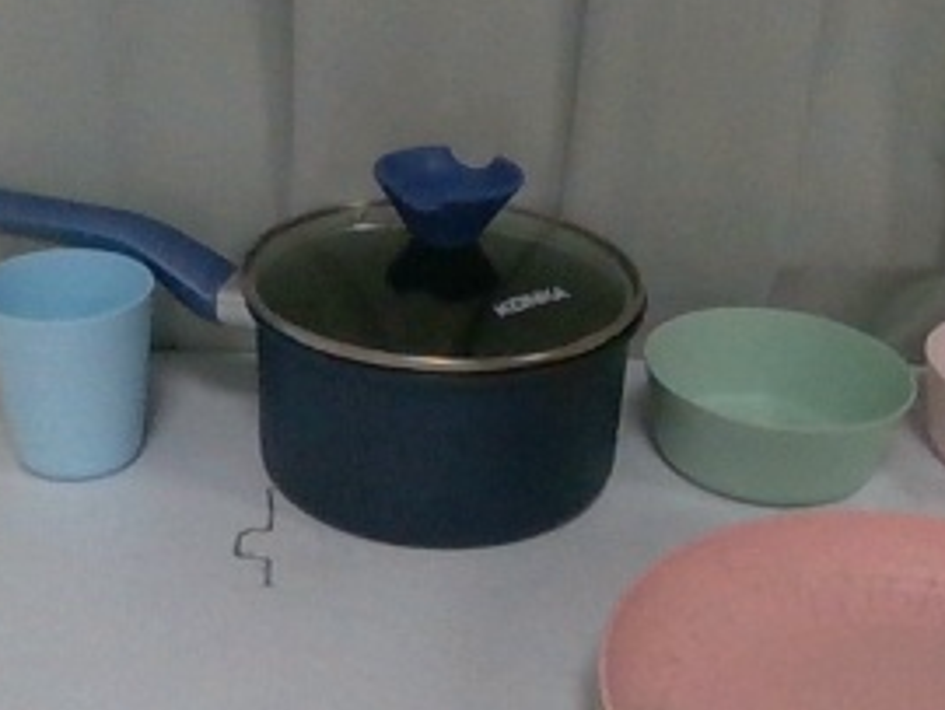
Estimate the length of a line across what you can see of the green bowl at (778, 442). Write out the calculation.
True span ≈ 10.9 cm
Edge pixels: (652, 407), (908, 407)
Span in the image = 908 - 652 = 256 px
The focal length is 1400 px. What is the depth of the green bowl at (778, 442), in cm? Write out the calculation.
Depth = focal length * true span / span in the image = 1400 * 10.9 / 256 = 59.6 cm
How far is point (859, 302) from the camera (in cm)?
70.6
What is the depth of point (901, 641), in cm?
51.1
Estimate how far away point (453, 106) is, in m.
0.632
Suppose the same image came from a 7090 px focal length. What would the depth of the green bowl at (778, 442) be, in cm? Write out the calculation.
Depth = focal length * true span / span in the image = 7090 * 10.9 / 256 = 301.9 cm
